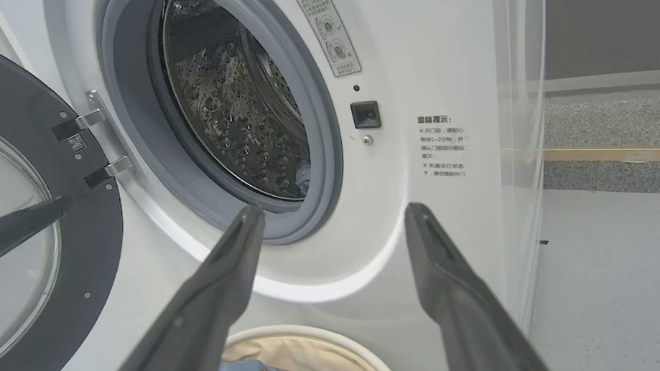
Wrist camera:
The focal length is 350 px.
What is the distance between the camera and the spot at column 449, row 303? 0.076 meters
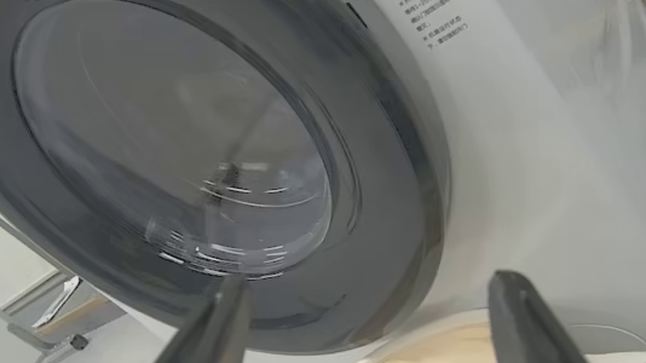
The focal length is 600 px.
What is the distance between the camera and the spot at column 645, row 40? 0.677 meters
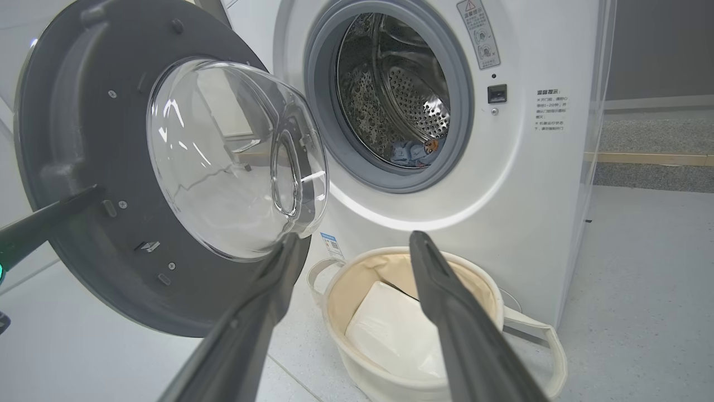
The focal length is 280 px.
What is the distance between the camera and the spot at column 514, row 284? 0.474 meters
